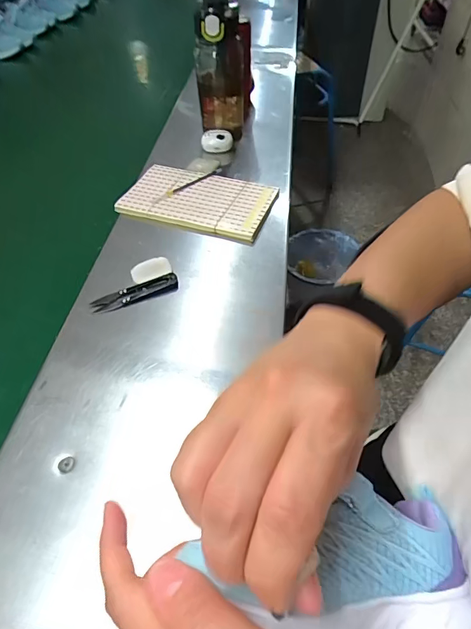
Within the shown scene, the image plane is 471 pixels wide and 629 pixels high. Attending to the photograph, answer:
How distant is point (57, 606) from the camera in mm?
260

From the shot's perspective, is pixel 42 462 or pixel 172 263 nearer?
pixel 42 462

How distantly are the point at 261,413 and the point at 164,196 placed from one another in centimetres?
48.4

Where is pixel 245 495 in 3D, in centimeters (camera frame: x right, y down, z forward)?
(0.3, 6.0, 13.0)

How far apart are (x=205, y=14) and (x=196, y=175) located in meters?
0.216

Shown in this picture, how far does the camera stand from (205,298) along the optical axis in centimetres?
45.2

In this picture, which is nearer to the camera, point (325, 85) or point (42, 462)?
point (42, 462)

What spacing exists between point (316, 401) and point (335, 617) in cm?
9.5

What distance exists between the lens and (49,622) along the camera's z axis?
254 mm

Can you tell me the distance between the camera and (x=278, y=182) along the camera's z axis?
0.886 metres

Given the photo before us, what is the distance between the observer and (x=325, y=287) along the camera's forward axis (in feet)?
3.775

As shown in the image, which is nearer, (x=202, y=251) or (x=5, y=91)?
(x=202, y=251)

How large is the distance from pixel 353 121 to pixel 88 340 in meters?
2.379

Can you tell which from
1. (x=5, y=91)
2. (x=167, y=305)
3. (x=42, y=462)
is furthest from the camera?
(x=5, y=91)

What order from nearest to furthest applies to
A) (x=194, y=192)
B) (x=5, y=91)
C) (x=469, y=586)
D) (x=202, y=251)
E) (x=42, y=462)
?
(x=469, y=586)
(x=42, y=462)
(x=202, y=251)
(x=194, y=192)
(x=5, y=91)

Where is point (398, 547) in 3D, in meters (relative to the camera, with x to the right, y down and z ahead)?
(0.078, 0.112, 0.189)

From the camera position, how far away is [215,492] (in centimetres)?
13.4

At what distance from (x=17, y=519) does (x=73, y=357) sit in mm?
150

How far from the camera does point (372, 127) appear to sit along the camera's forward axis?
2.189 metres

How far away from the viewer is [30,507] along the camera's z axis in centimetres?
31.1

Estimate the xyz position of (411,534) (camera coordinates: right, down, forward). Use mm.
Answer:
(88, 110, 196)

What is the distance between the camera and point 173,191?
574 mm

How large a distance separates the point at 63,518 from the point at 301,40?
287.8 centimetres
